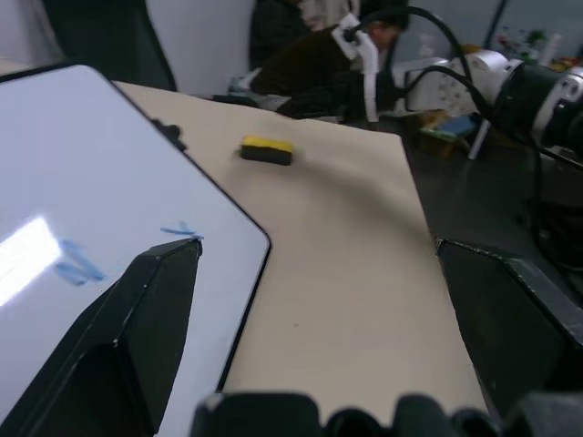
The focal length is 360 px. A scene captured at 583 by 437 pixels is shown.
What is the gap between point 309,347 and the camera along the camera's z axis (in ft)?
0.773

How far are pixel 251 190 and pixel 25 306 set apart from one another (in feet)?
0.882

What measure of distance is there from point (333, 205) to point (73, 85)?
0.866ft

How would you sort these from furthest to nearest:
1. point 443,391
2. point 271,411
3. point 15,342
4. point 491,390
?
point 443,391, point 15,342, point 491,390, point 271,411

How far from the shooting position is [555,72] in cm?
32.2

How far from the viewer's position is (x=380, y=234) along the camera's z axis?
1.199ft

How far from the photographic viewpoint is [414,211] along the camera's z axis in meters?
0.415

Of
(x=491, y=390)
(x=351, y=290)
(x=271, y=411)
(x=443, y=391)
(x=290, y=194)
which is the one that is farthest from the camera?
(x=290, y=194)

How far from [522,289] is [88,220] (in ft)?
0.647

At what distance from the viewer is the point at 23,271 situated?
0.152 meters

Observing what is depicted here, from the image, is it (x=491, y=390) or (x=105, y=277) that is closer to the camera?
(x=491, y=390)

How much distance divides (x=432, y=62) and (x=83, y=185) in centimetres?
36.4

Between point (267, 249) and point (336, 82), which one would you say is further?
point (336, 82)

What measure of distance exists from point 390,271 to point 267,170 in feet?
0.674

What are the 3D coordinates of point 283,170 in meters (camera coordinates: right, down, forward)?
(-0.011, -0.065, 0.452)

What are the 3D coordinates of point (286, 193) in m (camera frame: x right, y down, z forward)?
(-0.006, -0.032, 0.404)

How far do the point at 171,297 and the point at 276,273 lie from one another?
214 mm

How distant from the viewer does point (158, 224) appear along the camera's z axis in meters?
0.229

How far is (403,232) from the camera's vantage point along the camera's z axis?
14.78 inches

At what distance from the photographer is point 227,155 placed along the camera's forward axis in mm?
465

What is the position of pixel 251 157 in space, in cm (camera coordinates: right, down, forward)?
(-5.2, -8.2, 45.7)

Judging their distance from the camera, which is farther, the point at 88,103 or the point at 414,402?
the point at 88,103

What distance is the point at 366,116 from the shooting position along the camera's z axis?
42.0 cm
